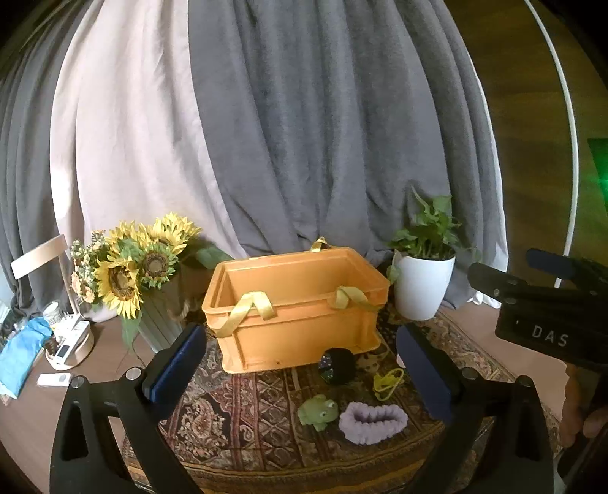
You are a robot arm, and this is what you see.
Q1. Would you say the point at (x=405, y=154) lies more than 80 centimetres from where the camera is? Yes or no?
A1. no

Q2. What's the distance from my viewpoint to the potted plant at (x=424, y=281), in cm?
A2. The camera is 42.4 centimetres from the potted plant at (x=424, y=281).

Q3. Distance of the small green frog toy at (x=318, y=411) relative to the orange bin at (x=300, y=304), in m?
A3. 0.156 metres

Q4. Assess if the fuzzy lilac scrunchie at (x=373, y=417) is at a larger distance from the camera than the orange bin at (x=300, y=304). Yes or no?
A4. no

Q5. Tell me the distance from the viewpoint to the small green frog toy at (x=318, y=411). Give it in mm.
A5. Close to 255 millimetres.

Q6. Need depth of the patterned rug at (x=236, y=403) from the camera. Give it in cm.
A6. The depth is 30.8 centimetres.

